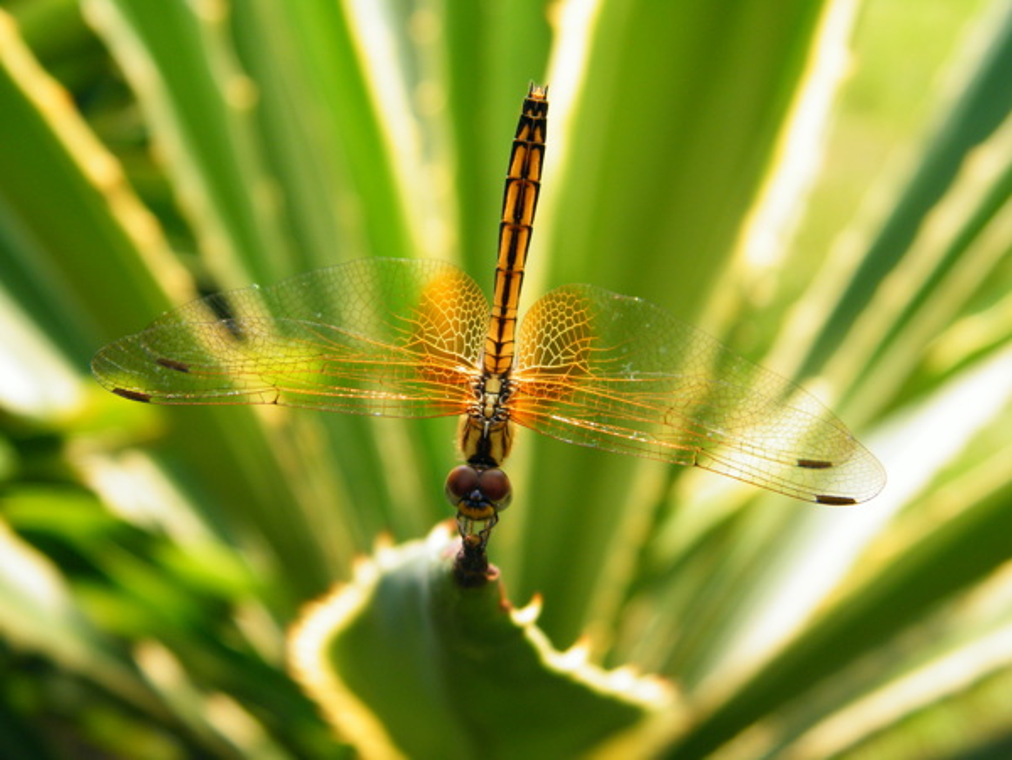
In this image, the depth of the dragonfly is roughly 4.8 inches.
The surface at [812, 326] is at a depth of 6.0 inches.
The range from the camera to the surface at [417, 361] is 4.8 inches.
The estimated depth of the surface at [975, 140] from the camera is 5.3 inches.
